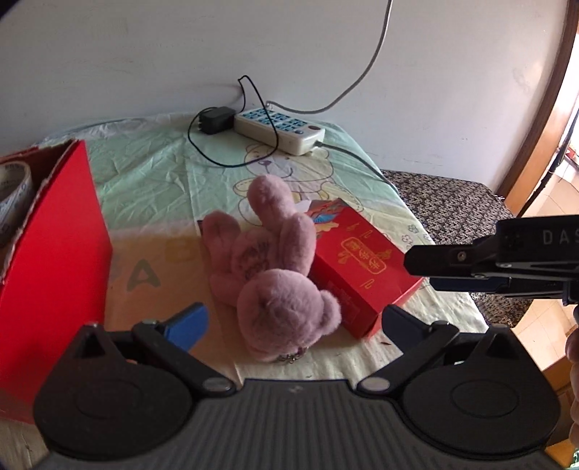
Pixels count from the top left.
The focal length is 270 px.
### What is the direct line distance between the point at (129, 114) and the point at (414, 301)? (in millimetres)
610 mm

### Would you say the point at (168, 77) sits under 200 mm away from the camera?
No

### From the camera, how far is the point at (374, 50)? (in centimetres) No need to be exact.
49 cm

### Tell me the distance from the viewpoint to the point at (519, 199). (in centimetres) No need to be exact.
98 cm

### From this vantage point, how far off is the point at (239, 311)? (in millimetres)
179 mm

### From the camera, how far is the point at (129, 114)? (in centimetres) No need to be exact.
44 cm

